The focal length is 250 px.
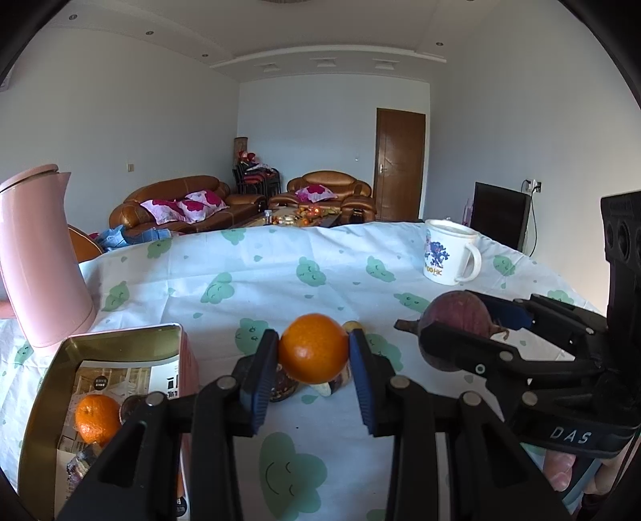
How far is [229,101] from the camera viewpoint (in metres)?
3.534

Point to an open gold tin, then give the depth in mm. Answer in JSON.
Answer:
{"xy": [120, 334], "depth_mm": 175}

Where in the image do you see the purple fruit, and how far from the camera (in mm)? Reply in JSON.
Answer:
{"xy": [457, 311], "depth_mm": 116}

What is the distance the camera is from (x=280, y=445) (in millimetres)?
143

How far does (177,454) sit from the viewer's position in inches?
2.07

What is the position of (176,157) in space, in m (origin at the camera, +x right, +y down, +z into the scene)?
(-1.881, -1.601, 2.714)

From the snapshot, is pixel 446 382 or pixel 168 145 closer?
pixel 446 382

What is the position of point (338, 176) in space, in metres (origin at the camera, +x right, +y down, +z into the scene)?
(0.399, -1.574, 3.726)

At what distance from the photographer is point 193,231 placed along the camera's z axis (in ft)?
6.857

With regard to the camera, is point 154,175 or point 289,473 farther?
point 154,175

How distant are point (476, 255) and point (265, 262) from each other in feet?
1.125

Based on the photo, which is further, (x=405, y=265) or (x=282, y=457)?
(x=405, y=265)

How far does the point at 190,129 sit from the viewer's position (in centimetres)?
282.8

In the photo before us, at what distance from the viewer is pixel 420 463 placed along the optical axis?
43mm

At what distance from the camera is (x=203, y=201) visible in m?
2.645

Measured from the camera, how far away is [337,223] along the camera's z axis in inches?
92.92

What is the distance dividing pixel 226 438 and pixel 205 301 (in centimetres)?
29.2

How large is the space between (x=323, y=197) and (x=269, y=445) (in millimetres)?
3457

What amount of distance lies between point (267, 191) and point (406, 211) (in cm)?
246.2
